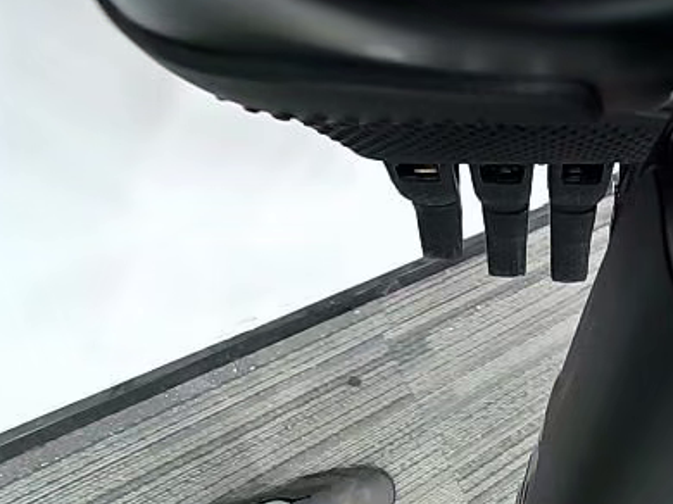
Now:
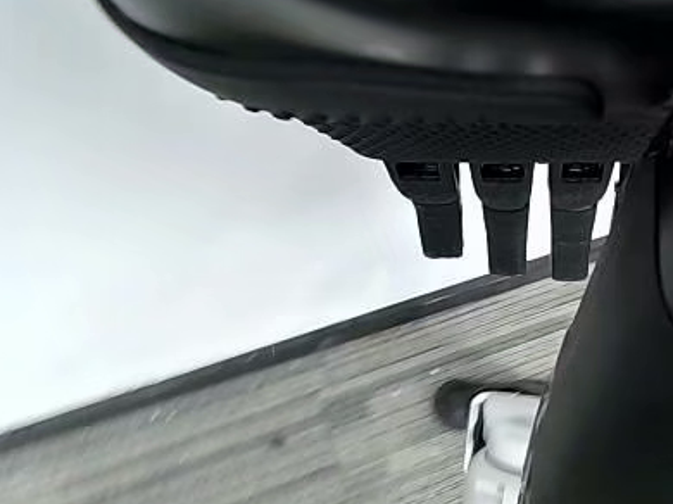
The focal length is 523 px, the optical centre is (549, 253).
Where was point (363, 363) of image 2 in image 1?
[418, 305]
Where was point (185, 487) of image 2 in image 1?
[277, 430]
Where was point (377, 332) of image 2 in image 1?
[425, 277]
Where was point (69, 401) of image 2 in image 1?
[142, 368]
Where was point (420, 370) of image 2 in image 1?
[467, 306]
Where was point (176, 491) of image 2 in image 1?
[269, 434]
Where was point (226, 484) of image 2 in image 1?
[315, 422]
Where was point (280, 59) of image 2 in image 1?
on the gripper
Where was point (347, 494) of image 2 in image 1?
[424, 418]
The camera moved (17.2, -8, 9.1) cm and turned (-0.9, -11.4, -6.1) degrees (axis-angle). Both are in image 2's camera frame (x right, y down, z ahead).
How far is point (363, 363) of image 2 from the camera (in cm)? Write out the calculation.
In image 1: (418, 305)
Lens distortion: small
Without the rotation = (418, 305) rotated by (0.9, 11.4, 6.1) degrees = (520, 287)
Shift in x = 520 - 363 = 157 px
Pixels from centre = 520 - 549 = -29 px
Depth = (focal length · move right - pixels from centre · move ahead) / shift = (523 · 17.2 - (-29) · 9.1) / 157 = (8995.6 - (-263.9)) / 157 = 9259.5 / 157 = 59.0 cm
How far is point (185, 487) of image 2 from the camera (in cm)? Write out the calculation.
In image 1: (277, 430)
Lens distortion: small
Without the rotation = (277, 430) rotated by (0.9, 11.4, 6.1) degrees = (384, 385)
Shift in x = 384 - 185 = 199 px
Pixels from centre = 384 - 549 = -165 px
Depth = (focal length · move right - pixels from centre · move ahead) / shift = (523 · 17.2 - (-165) · 9.1) / 199 = (8995.6 - (-1501.5)) / 199 = 10497.1 / 199 = 52.7 cm
